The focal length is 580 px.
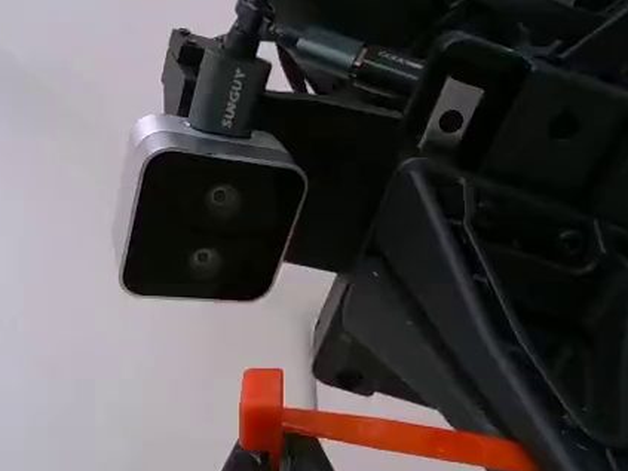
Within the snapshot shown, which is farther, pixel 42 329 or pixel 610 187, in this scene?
pixel 42 329

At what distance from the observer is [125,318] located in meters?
0.699

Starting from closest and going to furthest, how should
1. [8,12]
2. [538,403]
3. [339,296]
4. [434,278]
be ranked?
1. [538,403]
2. [434,278]
3. [339,296]
4. [8,12]

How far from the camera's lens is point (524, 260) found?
13.2cm

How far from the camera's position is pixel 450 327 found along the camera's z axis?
0.114 metres

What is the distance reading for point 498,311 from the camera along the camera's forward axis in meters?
0.111

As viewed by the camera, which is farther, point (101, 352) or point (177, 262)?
point (101, 352)

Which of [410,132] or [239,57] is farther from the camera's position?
[410,132]

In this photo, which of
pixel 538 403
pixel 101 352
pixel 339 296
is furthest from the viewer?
pixel 101 352

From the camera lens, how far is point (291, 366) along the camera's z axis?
0.952m

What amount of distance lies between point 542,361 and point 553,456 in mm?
18

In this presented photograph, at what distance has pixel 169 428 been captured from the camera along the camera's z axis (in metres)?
0.633

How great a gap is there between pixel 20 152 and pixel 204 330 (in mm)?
350

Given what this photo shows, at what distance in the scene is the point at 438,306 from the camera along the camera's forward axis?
0.389 feet

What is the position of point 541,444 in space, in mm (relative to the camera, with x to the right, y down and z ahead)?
(35, 32, 91)

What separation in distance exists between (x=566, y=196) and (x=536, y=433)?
0.075m

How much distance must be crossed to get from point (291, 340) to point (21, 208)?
0.507m

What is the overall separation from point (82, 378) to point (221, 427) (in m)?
0.199

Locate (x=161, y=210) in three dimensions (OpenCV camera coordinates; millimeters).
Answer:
(-37, -6, 136)

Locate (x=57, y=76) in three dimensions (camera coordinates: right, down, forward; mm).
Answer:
(-402, -248, 879)

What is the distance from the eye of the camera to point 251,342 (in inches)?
35.55

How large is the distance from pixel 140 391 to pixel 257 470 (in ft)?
1.996

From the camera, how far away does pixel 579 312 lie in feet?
0.446
